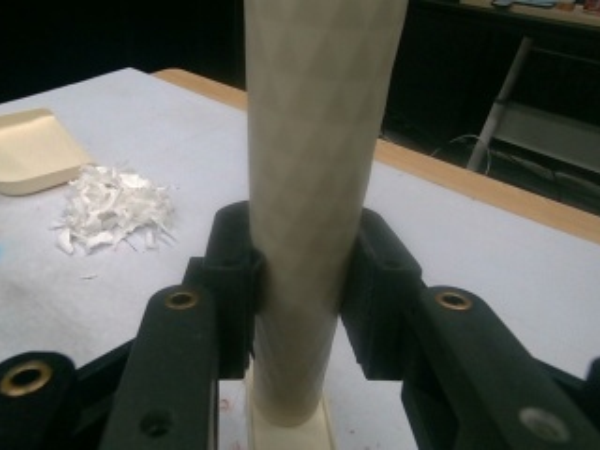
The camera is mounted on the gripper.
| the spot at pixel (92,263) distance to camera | 32.2 centimetres. |
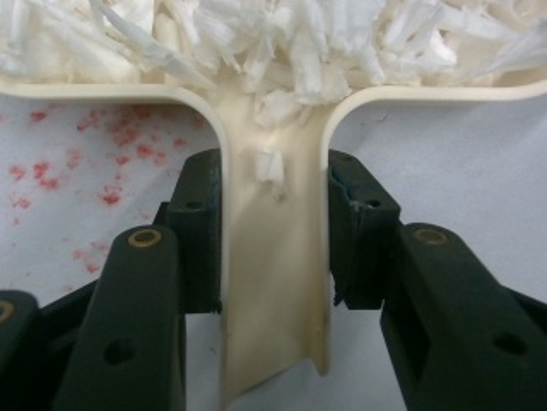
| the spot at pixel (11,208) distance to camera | 10.2 centimetres. |
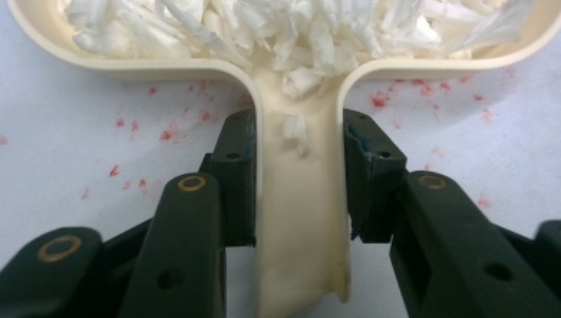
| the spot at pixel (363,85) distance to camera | 11.2 centimetres. |
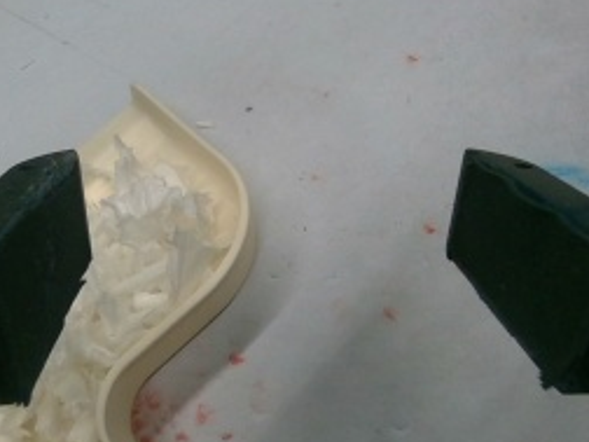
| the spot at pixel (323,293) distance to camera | 15.2 centimetres. |
